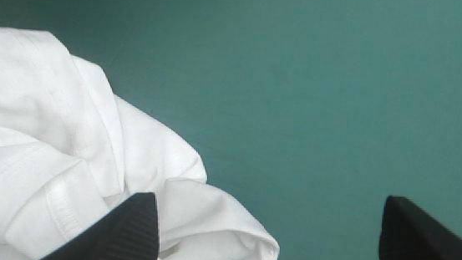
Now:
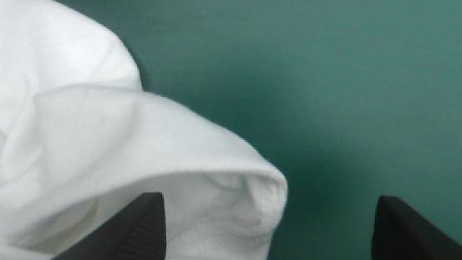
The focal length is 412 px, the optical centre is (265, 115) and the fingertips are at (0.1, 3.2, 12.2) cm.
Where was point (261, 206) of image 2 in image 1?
[263, 259]
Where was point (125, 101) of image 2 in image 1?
[216, 193]
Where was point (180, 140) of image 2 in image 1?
[240, 216]
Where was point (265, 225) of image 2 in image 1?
out of view
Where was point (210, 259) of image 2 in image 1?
out of view
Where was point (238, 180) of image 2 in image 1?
[256, 239]
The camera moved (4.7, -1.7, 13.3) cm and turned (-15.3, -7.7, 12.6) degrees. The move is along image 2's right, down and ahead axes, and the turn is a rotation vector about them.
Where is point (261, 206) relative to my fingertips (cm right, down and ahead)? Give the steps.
Match in image 1: (263, 259)
Lens distortion: small
Corrected for the turn = (263, 259) rotated by (15.3, 7.7, -12.6) degrees = (336, 136)
Shift in x = 336 − 261 = 75 px
Pixels from centre = 336 − 265 = 71 px
Depth = (focal length × move right − pixels from centre × move ahead) / shift = (412 × 4.7 − 71 × 13.3) / 75 = (1936.4 − 944.3) / 75 = 992.1 / 75 = 13.2 cm
Right of the camera = (x − centre x) × depth / focal length = (261 − 265) × 13.2 / 412 = -0.1 cm
Down from the camera = (y − centre y) × depth / focal length = (206 − 115) × 13.2 / 412 = 2.9 cm
Offset = (right, down, depth) − fingertips = (-0.1, 2.9, 13.2) − (0.1, 3.2, 12.2) = (-0.2, -0.3, 1.0) cm
Between the fingers? maybe
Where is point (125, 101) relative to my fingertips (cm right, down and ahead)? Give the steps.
Match in image 1: (216, 193)
Lens distortion: small
Corrected for the turn = (216, 193) rotated by (15.3, 7.7, -12.6) degrees = (278, 85)
Shift in x = 278 − 125 = 153 px
Pixels from centre = 278 − 265 = 13 px
Depth = (focal length × move right − pixels from centre × move ahead) / shift = (412 × 4.7 − 13 × 13.3) / 153 = (1936.4 − 172.9) / 153 = 1763.5 / 153 = 11.5 cm
Right of the camera = (x − centre x) × depth / focal length = (125 − 265) × 11.5 / 412 = -3.9 cm
Down from the camera = (y − centre y) × depth / focal length = (101 − 115) × 11.5 / 412 = -0.4 cm
Offset = (right, down, depth) − fingertips = (-3.9, -0.4, 11.5) − (0.1, 3.2, 12.2) = (-4.0, -3.6, -0.7) cm
Between the fingers? no
